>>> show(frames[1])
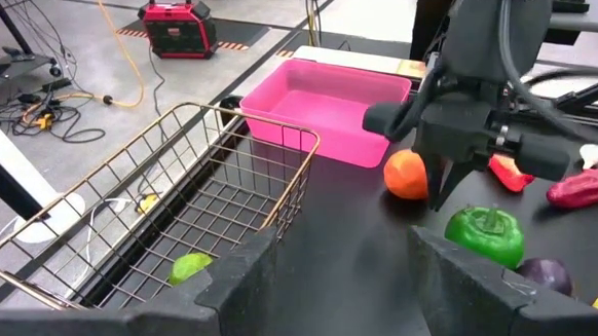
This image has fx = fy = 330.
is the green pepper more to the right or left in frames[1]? Right.
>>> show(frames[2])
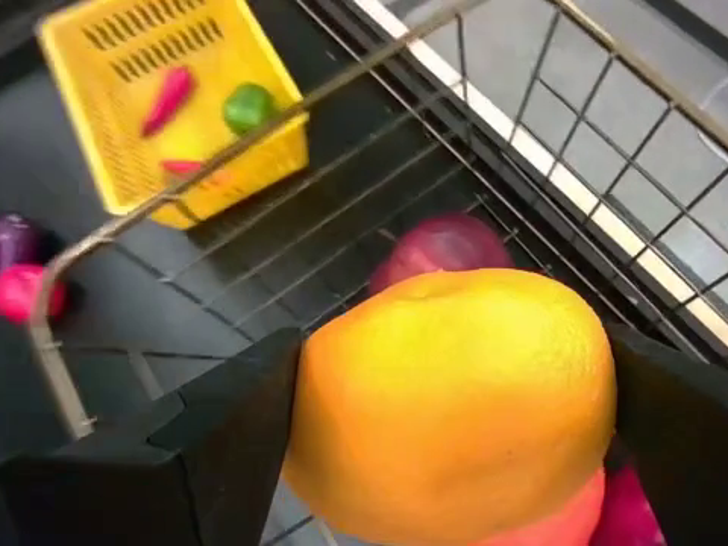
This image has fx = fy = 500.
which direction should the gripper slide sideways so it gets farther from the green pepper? Right.
